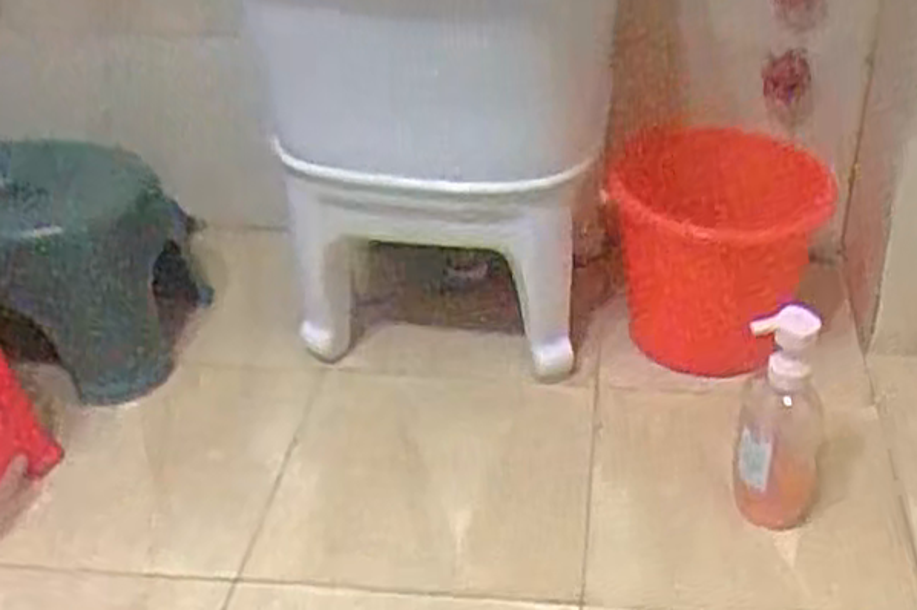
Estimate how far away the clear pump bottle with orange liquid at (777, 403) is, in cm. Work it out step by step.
Endpoints: (792, 303), (770, 530)
True size ≈ 20.5 cm
Size in the image = √((792 - 770)² + (530 - 303)²) = 228 px
Focal length ≈ 1100 px
Distance = focal length × true size / size in the image = 1100 × 20.5 / 228 = 98.9 cm
